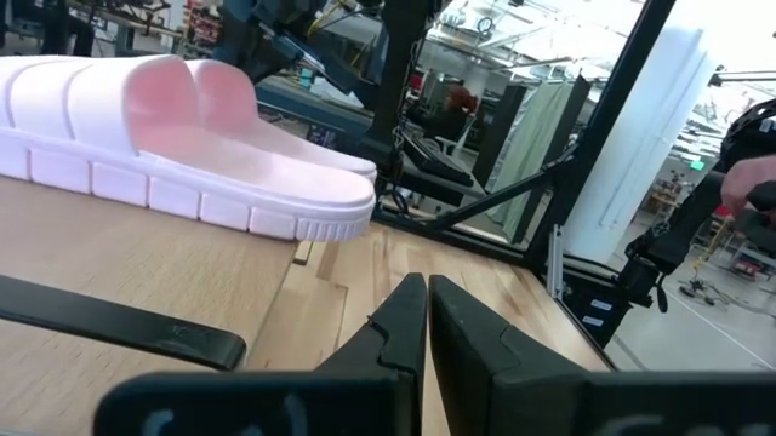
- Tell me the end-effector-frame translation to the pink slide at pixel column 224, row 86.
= left 14.1 cm, then up 5.1 cm, then forward 22.6 cm
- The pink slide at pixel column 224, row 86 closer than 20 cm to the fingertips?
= no
